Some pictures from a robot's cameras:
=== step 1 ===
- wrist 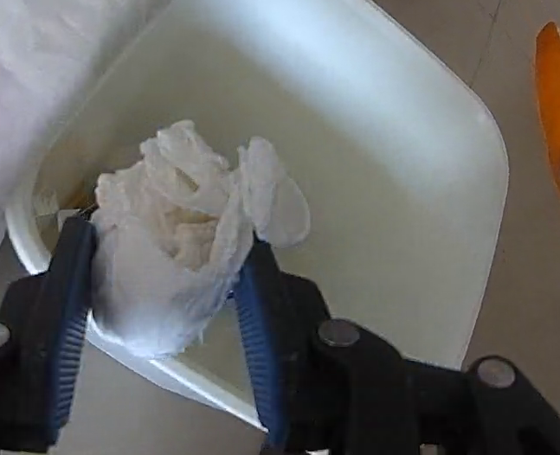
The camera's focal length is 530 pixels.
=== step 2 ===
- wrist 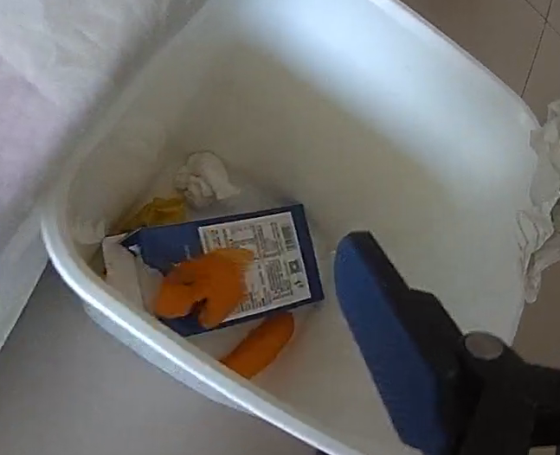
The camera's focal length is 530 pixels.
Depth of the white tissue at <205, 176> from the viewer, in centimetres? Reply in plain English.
The camera is 46.0 centimeters from the white tissue at <205, 176>.
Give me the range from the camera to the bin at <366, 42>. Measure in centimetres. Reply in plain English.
Estimated at 30.6 centimeters.
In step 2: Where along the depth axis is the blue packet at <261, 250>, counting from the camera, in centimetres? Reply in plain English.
Depth: 45.2 centimeters.
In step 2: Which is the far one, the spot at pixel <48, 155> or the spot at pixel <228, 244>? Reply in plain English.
Farther: the spot at pixel <228, 244>
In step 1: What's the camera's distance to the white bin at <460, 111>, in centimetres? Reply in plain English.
Roughly 31.4 centimeters from the viewpoint.
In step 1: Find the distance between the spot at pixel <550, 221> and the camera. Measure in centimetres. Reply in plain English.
I'd estimate 80.6 centimeters.
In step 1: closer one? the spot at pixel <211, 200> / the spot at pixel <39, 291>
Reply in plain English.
The closer one is the spot at pixel <39, 291>.
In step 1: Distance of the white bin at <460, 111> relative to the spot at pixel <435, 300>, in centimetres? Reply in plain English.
Around 11.5 centimeters.
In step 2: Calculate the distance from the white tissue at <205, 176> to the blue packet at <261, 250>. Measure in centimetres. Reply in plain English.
Straight line: 8.2 centimeters.
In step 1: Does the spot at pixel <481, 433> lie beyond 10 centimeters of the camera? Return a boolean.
false
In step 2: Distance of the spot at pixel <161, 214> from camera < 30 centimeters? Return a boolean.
false
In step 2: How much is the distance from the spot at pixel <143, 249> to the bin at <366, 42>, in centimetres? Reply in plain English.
Somewhere around 21.7 centimeters.
